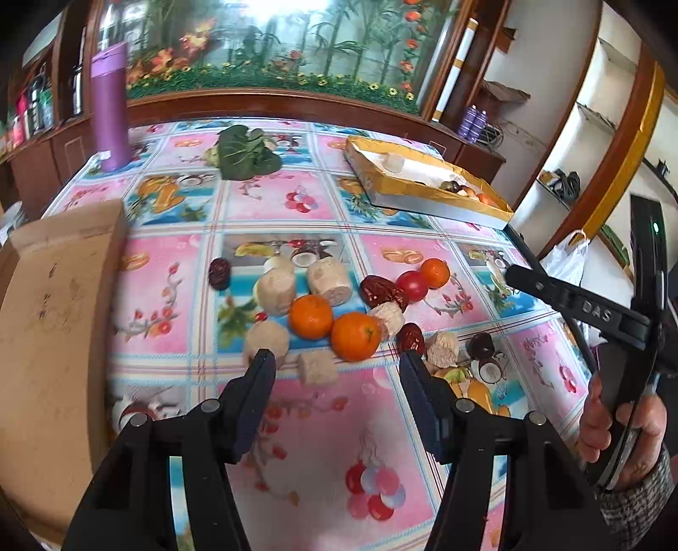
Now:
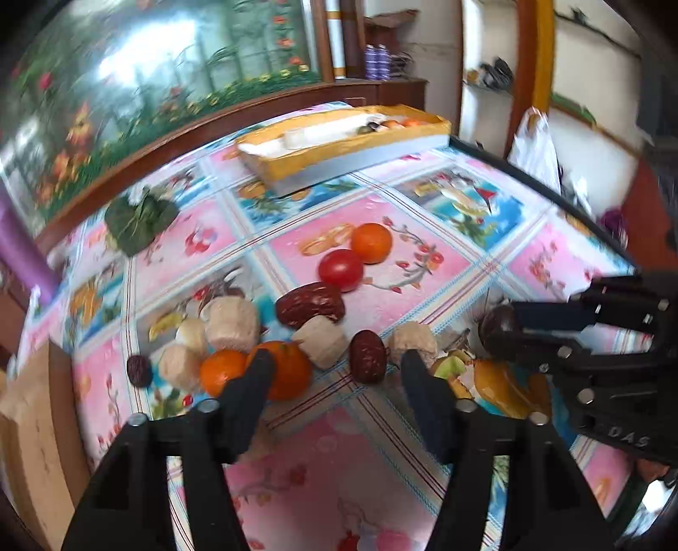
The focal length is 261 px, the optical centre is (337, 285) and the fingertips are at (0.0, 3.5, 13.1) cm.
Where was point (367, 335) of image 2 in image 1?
[416, 328]
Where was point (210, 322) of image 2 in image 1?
[324, 272]
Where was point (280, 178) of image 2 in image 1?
[384, 192]
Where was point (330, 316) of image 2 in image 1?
[400, 306]
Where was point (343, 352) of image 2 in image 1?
[400, 332]
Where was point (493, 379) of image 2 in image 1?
[478, 396]
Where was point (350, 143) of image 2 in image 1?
[440, 193]
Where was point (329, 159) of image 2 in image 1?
[421, 197]
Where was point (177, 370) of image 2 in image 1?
[281, 292]
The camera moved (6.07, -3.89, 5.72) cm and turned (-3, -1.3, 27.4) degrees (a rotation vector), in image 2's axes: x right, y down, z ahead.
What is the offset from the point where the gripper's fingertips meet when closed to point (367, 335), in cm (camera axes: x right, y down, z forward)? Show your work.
Same point in image 1: (416, 328)
Lens distortion: too large to triangulate
Estimated depth ~ 14.4 cm
Right of the camera = (x - centre x) * depth / focal length = (367 - 337) * 14.4 / 261 = 1.7 cm
Down from the camera = (y - centre y) * depth / focal length = (335 - 285) * 14.4 / 261 = 2.8 cm
Offset = (right, down, depth) - fingertips = (1.7, 2.8, 14.4) - (0.0, 3.5, 13.1) = (1.7, -0.7, 1.3) cm
Between the fingers? maybe
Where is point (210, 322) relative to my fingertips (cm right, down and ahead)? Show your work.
Same point in image 1: (324, 272)
Lens distortion: too large to triangulate
Estimated depth ~ 14.4 cm
Right of the camera ~ -7.7 cm
Down from the camera ~ 2.2 cm
Offset = (right, down, depth) - fingertips = (-7.7, 2.2, 14.4) - (0.0, 3.5, 13.1) = (-7.7, -1.3, 1.3) cm
Between the fingers? no
